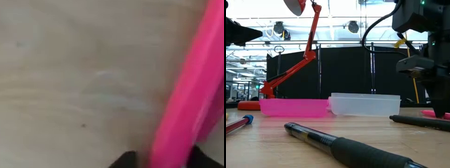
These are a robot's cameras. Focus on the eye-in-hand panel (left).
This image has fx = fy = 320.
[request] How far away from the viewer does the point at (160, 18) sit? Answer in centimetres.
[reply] about 9.3 cm
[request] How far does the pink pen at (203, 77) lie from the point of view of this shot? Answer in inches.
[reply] about 3.3 in
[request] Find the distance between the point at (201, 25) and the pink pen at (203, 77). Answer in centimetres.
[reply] about 1.5 cm
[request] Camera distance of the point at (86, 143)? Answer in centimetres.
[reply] about 10.3 cm
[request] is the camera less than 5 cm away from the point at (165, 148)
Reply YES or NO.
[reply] NO
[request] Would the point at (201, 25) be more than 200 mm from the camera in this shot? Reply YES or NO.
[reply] NO
